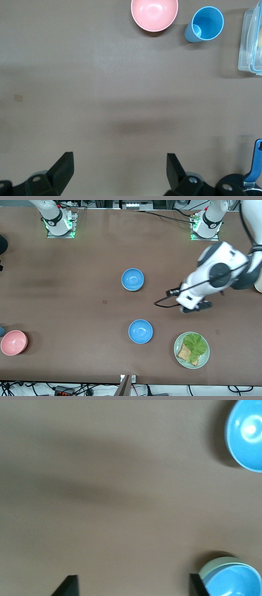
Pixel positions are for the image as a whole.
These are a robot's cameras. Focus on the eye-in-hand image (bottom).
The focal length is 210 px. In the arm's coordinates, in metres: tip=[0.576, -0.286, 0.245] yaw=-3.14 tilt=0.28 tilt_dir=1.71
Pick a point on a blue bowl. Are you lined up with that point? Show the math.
Blue bowl: pixel (237, 588)
Spot straight below the gripper: (136, 487)
Error right in the picture ~ 0.215 m
Error up in the picture ~ -0.230 m
Picture right, in the arm's axes = (cos(yaw), sin(yaw)) = (cos(-3.14), sin(-3.14)) = (-1.000, -0.002)
Picture up, in the arm's axes = (-sin(yaw), cos(yaw)) = (0.002, -1.000)
Move = error right * picture right + error up * picture up = 0.215 * (-1.000, -0.002) + (-0.230) * (0.002, -1.000) = (-0.215, 0.230) m
New position = tip + move = (0.576, -0.286) + (-0.215, 0.230) = (0.361, -0.056) m
Length of the move = sqrt((-0.215)**2 + 0.230**2) = 0.315 m
Lined up (within 0.02 m)? 0.315 >= 0.02, so no
